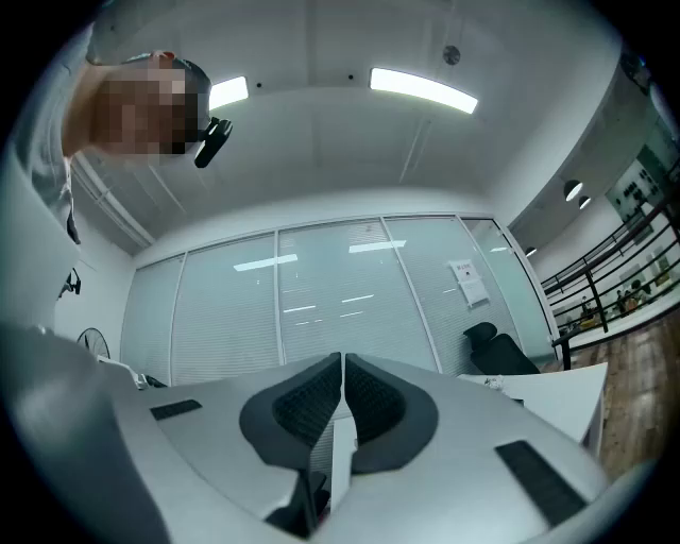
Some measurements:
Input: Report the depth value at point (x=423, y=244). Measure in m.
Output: About 1.643 m.
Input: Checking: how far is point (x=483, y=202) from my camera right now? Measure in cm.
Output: About 226.1 cm.
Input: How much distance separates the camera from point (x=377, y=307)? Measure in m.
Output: Roughly 1.290 m from the viewpoint.
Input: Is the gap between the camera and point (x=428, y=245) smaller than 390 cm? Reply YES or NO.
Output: YES
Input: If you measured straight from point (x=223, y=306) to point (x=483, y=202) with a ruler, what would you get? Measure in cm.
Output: Estimated: 416.1 cm.
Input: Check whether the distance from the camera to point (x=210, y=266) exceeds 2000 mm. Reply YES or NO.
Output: NO
